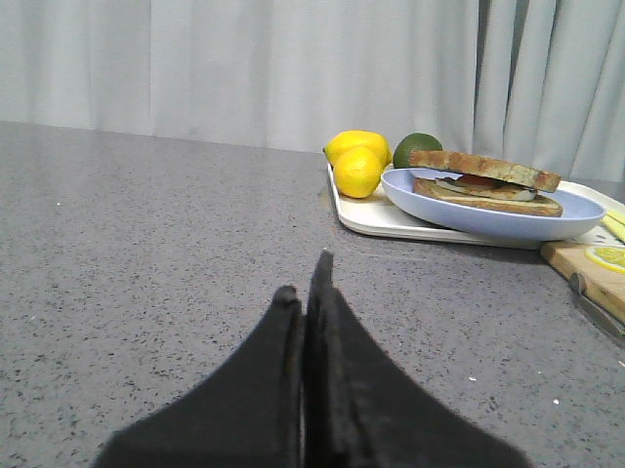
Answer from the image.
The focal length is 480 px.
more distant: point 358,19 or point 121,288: Point 358,19
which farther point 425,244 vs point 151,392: Point 425,244
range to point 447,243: 0.468 m
